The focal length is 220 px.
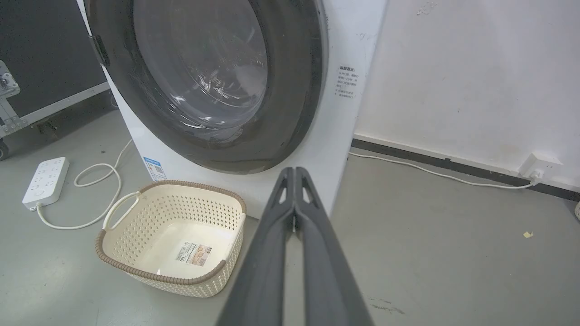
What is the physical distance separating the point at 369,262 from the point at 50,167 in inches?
46.42

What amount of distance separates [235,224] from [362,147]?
64.7 cm

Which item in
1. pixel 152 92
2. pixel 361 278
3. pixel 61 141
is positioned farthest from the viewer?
pixel 61 141

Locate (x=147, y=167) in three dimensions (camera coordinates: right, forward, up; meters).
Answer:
(-0.459, 0.714, -0.017)

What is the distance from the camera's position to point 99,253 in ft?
1.42

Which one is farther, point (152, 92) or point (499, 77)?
point (499, 77)

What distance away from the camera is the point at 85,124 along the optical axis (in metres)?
1.10

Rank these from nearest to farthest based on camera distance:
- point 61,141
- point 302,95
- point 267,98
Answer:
point 302,95, point 267,98, point 61,141

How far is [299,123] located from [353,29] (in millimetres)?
148

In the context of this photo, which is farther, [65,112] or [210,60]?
[65,112]

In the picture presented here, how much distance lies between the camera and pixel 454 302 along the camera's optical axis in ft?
1.74

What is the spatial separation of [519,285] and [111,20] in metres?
1.15

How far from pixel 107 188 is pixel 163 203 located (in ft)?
1.08

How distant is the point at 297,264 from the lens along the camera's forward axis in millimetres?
577

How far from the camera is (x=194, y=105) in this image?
1.705 ft

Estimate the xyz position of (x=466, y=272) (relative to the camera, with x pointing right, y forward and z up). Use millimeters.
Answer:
(490, 587, -305)

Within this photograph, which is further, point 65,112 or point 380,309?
point 65,112

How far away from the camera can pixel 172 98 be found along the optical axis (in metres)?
0.51

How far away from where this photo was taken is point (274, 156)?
1.355 feet

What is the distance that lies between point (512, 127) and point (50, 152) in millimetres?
1848

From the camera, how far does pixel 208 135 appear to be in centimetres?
47.6

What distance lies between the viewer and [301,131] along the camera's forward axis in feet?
1.17

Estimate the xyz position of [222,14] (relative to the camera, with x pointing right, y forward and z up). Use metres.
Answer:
(-0.117, 0.381, 0.258)
